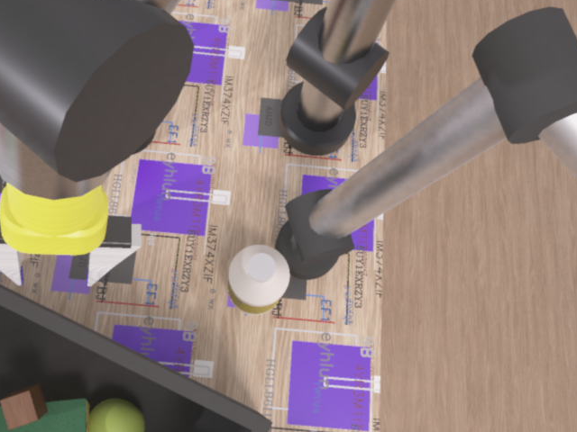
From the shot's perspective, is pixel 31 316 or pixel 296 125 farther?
pixel 296 125

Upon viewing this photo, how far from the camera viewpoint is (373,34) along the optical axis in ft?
1.920

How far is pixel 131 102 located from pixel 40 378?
0.563 metres

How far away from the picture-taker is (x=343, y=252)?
0.658m

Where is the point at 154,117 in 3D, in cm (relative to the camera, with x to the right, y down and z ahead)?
(-6.2, -4.6, 26.1)

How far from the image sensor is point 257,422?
19.29 inches

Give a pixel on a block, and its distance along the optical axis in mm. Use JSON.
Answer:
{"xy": [23, 406], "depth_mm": 564}

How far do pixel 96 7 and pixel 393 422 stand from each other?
4.694 ft

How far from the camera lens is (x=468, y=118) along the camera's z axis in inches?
16.85

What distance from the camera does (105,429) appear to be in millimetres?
614

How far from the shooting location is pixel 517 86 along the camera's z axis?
382mm

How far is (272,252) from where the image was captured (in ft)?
2.131

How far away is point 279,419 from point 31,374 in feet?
1.004

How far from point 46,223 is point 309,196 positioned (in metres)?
0.369

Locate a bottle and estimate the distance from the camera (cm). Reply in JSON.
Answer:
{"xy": [257, 279], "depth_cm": 60.4}

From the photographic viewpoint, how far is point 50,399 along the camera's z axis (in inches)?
26.59

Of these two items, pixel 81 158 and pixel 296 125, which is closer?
pixel 81 158

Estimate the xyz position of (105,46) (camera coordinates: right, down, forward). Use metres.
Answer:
(-0.064, -0.059, 0.197)
